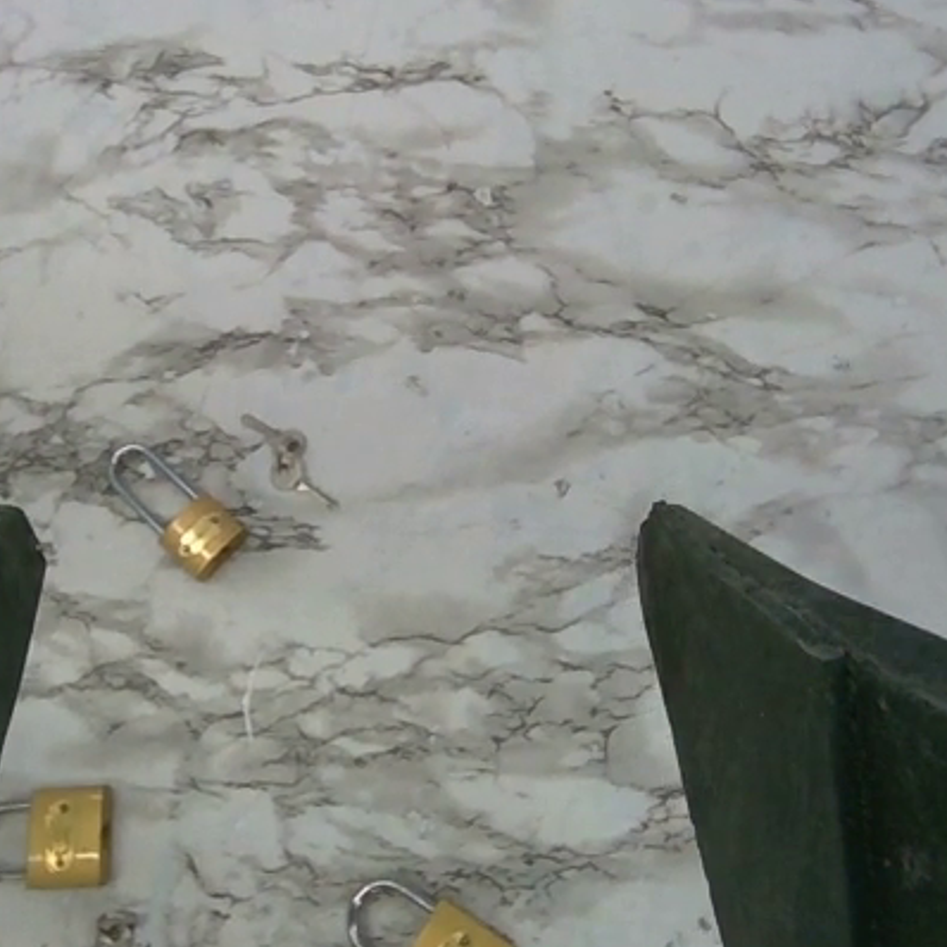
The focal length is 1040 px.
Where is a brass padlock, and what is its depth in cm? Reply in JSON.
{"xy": [65, 810], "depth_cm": 40.6}
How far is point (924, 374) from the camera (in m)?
0.431
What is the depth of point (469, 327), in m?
0.473
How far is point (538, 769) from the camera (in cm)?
39.4
